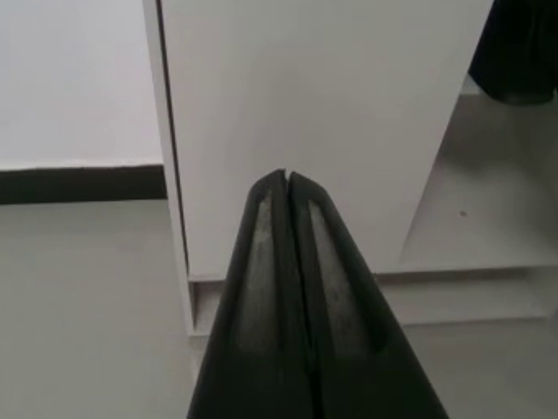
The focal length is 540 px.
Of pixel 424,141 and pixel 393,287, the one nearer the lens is pixel 424,141.
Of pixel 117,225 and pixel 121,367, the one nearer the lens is pixel 121,367.
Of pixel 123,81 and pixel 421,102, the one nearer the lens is pixel 421,102.
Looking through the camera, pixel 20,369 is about 65.6 centimeters away.
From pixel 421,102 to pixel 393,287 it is 35.3 centimeters.
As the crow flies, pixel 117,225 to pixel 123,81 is 22.7 centimeters.
